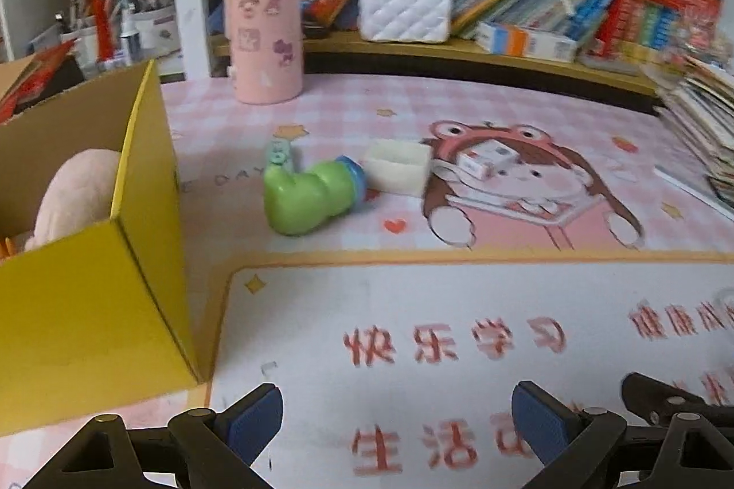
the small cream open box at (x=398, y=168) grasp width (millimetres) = 55
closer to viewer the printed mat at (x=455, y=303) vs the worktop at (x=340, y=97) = printed mat
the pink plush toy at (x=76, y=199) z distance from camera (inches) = 9
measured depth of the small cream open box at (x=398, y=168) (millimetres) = 331
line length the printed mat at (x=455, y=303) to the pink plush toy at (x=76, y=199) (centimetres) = 26
